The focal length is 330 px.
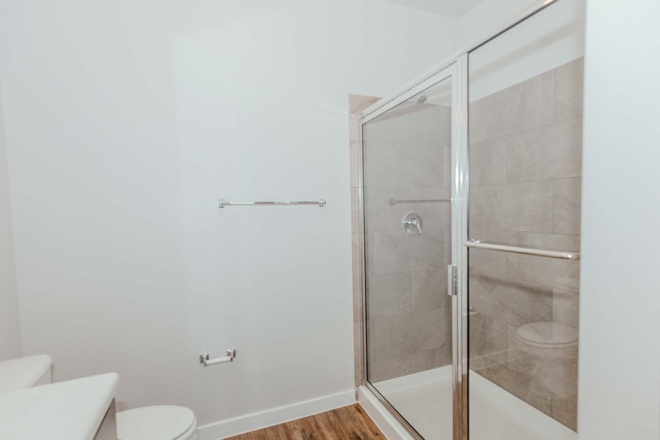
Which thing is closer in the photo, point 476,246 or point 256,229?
point 476,246

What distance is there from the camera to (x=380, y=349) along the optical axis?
1.99 m

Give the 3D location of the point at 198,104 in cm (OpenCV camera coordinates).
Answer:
(-69, -61, 175)

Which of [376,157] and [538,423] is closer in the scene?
[538,423]

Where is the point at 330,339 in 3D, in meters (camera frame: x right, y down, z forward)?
(0.00, 0.74, 2.04)

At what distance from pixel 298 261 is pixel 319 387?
80 cm

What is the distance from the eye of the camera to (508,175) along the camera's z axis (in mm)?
1280

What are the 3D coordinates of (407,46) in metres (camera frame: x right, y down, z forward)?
(0.53, -1.17, 2.20)

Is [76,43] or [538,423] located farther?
[76,43]

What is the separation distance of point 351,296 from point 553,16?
1.67m

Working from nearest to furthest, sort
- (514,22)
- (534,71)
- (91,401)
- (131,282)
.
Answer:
(91,401) → (514,22) → (534,71) → (131,282)

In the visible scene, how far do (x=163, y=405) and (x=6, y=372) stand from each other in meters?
0.65

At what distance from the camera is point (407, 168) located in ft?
5.54

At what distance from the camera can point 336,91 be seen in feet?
6.62

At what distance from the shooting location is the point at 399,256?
71.8 inches

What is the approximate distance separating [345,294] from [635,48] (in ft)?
5.61

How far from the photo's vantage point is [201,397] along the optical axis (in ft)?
5.84

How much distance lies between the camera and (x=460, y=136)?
130cm

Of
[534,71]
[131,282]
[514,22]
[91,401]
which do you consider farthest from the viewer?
[131,282]

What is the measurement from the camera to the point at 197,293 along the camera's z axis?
5.78 ft

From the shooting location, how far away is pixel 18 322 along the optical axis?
59.2 inches

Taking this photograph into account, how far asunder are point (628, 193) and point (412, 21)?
1.96 meters

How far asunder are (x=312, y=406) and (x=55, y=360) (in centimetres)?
133
